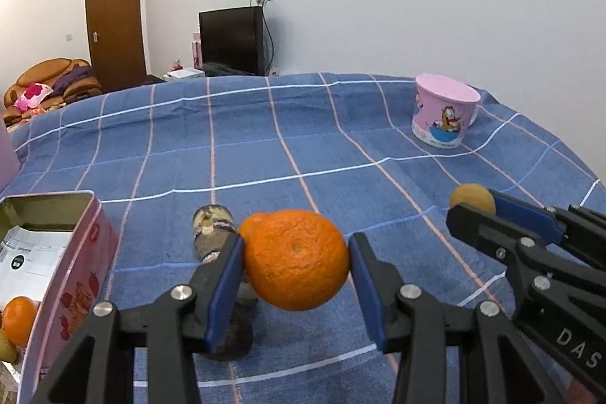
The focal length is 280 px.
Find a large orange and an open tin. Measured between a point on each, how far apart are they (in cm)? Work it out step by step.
Large orange: at (296, 261), depth ~ 10.2 cm
Open tin: at (80, 249), depth ~ 13.7 cm
Gap in the image plane ~ 14.7 cm
Depth gap = 13.7 - 10.2 = 3.5 cm
Distance = sqrt(gap in the image plane**2 + depth gap**2) = sqrt(14.7**2 + 3.5**2) = 15.1 cm
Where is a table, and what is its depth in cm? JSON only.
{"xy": [304, 142], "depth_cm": 35.0}
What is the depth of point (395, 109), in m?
0.41
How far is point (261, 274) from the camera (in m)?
0.10
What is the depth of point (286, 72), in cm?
158.7
